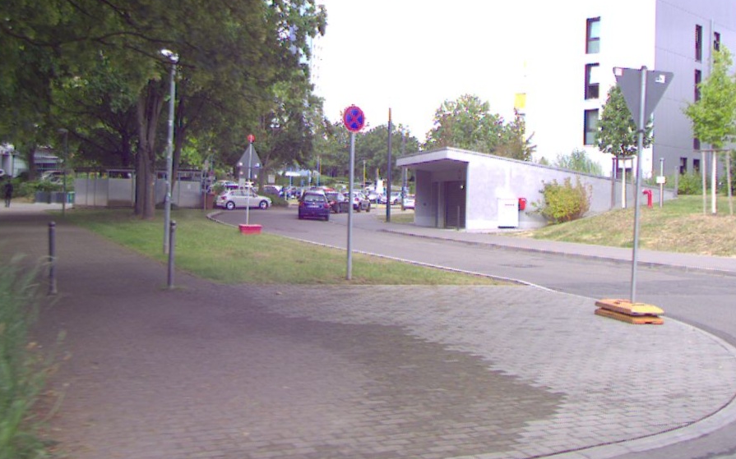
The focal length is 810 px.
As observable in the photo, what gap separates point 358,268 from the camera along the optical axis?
13532 mm

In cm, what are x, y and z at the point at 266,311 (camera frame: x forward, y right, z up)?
(927, -118, -90)

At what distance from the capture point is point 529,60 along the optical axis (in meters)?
54.8

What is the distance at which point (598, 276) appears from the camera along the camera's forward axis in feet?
51.0

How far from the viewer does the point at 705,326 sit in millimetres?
9512

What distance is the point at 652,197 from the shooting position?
105 feet

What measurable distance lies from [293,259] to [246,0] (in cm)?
698

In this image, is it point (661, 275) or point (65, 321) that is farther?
point (661, 275)

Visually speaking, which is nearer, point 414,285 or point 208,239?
point 414,285

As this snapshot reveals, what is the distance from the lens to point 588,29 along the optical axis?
51782 millimetres

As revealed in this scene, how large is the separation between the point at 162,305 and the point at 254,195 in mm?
50610

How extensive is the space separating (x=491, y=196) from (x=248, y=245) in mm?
16984

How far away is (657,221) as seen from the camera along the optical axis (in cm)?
2457

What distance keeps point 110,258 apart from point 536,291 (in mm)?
7390

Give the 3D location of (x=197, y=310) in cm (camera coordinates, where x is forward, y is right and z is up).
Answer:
(915, -194, -88)

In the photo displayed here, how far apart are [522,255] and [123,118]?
3539 centimetres

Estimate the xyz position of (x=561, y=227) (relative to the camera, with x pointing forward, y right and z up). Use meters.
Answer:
(27.17, 6.33, 0.07)

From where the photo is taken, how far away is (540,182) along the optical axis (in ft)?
112

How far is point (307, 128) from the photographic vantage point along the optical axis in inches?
2482

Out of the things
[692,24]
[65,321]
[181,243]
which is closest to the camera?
[65,321]

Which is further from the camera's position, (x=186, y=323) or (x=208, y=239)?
(x=208, y=239)

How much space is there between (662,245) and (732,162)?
1119 centimetres

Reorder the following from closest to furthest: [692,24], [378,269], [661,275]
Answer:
[378,269] < [661,275] < [692,24]
